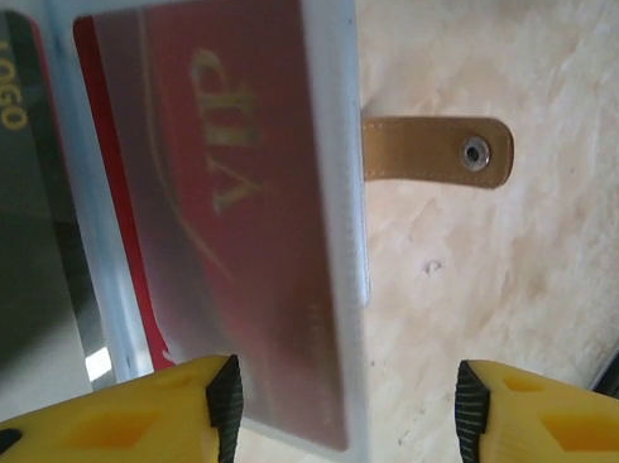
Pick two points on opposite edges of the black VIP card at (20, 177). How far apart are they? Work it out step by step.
Real size ≈ 6.2 cm
Endpoints: (20, 15), (20, 350)
Apparent size = 350 − 15 = 335 px
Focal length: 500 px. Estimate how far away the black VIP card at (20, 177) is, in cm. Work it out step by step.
Distance = focal length × real size ÷ apparent size = 500 × 6.2 ÷ 335 = 9.3 cm
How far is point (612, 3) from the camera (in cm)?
31.4
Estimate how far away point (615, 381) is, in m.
0.444
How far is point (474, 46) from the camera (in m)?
0.209
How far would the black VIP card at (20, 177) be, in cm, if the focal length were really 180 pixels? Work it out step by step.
Distance = focal length × real size ÷ apparent size = 180 × 6.2 ÷ 335 = 3.3 cm
